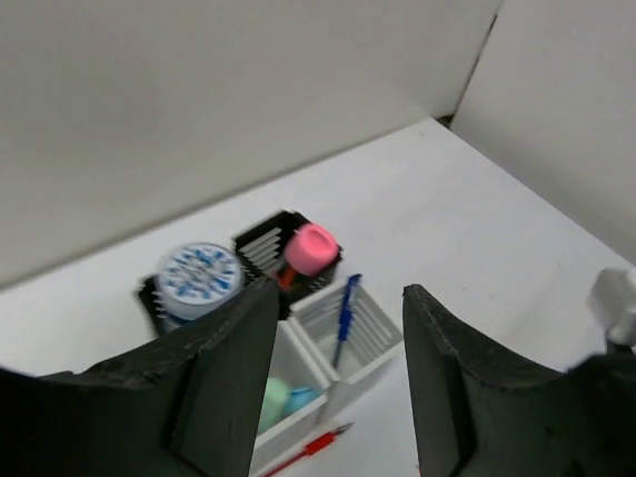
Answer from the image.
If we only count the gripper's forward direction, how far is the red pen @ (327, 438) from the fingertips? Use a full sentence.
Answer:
The along-axis distance from the fingertips to the red pen @ (327, 438) works out to 0.036 m.
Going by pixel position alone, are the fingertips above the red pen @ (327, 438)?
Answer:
Yes.
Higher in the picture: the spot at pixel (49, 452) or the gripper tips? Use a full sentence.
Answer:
In the picture, the gripper tips appear higher than the spot at pixel (49, 452).
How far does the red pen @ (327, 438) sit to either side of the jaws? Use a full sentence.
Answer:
Taken left-right from the claw, the red pen @ (327, 438) is located 0.021 m to the left.
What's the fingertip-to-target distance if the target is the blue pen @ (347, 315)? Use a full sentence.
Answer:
From the fingertips, the distance to the blue pen @ (347, 315) comes to 0.272 m.
